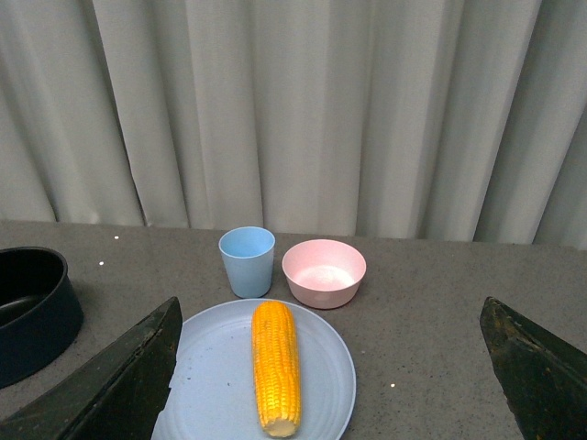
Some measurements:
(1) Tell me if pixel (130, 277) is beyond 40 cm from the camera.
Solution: Yes.
